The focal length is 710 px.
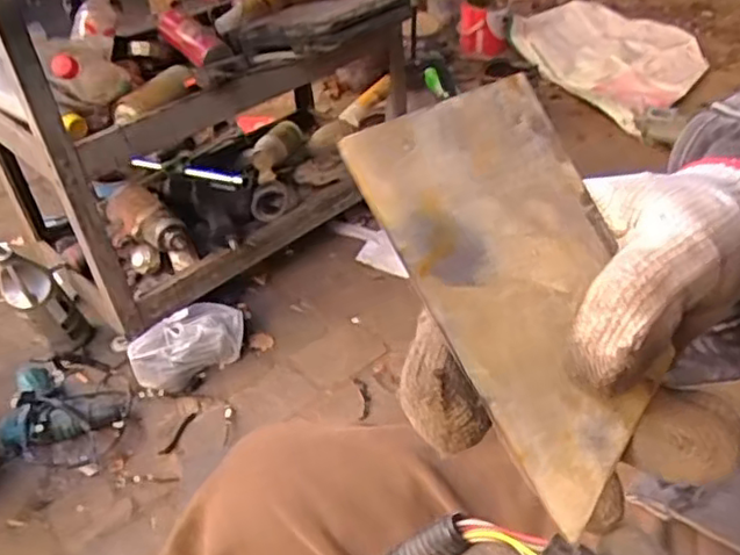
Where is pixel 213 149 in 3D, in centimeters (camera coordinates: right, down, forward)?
(-31.8, -26.1, 144.5)

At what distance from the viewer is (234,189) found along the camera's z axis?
137.4 cm

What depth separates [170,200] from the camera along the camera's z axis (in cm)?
126.3

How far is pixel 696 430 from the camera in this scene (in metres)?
0.200

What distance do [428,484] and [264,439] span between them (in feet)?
0.409

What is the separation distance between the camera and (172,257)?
121.9 cm

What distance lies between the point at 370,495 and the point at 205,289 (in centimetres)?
82.1

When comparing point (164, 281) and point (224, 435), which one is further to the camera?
point (164, 281)

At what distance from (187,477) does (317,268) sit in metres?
0.499

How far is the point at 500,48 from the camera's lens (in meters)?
2.259

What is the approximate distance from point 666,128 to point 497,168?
1.640m

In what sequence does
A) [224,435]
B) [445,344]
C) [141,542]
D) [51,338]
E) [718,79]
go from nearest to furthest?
1. [445,344]
2. [141,542]
3. [224,435]
4. [51,338]
5. [718,79]

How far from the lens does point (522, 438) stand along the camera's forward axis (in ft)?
0.623

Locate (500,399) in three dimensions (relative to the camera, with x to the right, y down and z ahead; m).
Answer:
(0.035, 0.033, 0.192)

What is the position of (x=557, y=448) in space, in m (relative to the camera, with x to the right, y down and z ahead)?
(0.051, 0.047, 0.193)

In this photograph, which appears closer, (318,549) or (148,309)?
(318,549)

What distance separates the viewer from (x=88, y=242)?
1066 millimetres

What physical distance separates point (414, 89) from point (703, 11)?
1560 millimetres

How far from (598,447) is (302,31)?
1003mm

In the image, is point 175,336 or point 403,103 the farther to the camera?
point 403,103

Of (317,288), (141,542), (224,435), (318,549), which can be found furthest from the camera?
(317,288)

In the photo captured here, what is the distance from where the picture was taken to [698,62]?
206.7 centimetres

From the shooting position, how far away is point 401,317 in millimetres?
1305
